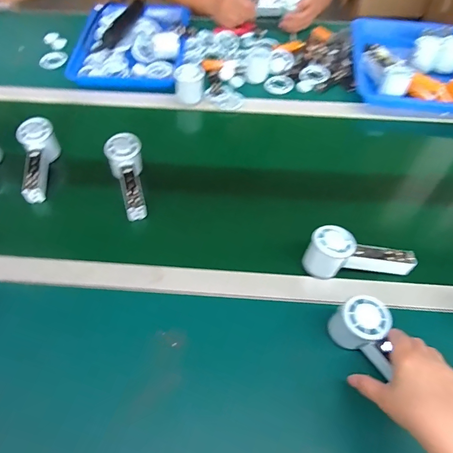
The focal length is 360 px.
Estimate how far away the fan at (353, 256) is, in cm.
53.2
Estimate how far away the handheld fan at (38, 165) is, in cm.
64.0
